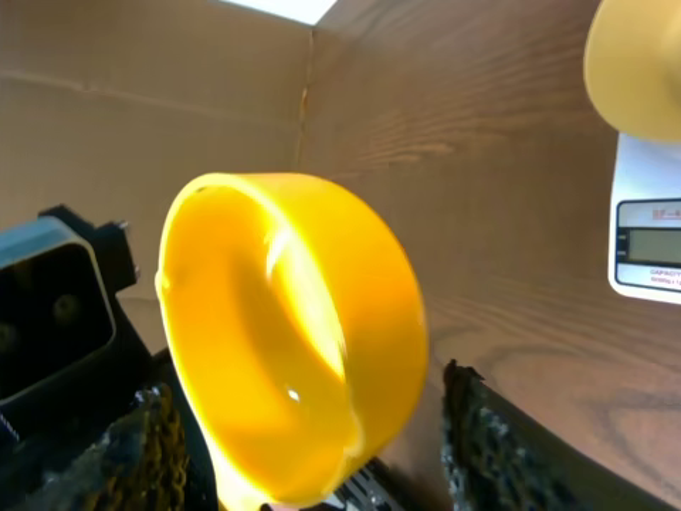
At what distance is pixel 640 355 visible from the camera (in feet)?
1.056

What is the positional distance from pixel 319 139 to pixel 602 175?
587mm

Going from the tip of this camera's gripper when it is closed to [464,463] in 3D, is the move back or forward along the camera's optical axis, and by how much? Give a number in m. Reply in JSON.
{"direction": "back", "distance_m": 0.024}

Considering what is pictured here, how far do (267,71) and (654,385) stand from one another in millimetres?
842

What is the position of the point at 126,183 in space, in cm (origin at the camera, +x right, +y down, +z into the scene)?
(-40.3, -13.5, 83.1)

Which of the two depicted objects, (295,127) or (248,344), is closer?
(248,344)

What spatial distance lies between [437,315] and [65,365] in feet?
1.382

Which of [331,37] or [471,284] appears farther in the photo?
[331,37]

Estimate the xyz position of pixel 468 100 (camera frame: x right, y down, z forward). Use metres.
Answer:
(0.133, -0.163, 0.497)

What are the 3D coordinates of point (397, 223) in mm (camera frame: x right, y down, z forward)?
(71, -41, 598)

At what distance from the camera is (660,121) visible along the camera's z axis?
256 mm

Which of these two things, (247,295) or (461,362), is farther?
(461,362)

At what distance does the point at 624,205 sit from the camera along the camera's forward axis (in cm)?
31.6

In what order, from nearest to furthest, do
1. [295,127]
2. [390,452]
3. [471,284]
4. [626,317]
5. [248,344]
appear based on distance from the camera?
[248,344], [626,317], [471,284], [390,452], [295,127]

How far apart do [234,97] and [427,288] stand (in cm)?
60.1

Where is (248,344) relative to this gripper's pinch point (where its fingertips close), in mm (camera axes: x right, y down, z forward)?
(-20, -5, 54)

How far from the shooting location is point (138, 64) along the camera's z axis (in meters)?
0.826

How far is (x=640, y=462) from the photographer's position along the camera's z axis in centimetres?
31.6

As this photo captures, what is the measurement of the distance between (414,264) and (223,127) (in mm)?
540

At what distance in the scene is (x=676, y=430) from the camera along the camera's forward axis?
300 millimetres

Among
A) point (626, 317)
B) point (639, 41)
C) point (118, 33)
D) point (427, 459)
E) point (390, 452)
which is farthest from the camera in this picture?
point (118, 33)

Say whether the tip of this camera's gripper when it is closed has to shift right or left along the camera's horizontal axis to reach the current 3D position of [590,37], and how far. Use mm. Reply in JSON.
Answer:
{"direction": "right", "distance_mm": 151}

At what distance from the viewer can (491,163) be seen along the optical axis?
459 mm

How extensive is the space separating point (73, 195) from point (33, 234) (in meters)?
0.786

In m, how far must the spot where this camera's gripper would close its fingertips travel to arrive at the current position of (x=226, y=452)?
0.039

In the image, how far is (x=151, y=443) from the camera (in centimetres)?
8.2

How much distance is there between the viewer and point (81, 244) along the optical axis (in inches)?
5.05
